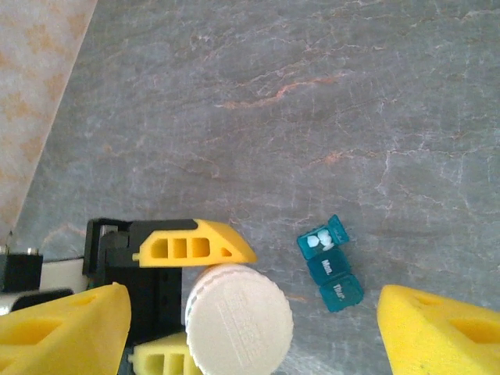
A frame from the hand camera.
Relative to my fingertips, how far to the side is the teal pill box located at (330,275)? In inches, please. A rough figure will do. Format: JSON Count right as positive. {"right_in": 3}
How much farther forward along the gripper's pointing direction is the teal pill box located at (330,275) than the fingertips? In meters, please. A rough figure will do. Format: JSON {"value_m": 0.18}
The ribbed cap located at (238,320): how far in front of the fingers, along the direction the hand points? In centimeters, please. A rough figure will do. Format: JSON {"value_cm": 1}
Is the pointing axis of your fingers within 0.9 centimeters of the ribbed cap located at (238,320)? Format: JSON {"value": false}
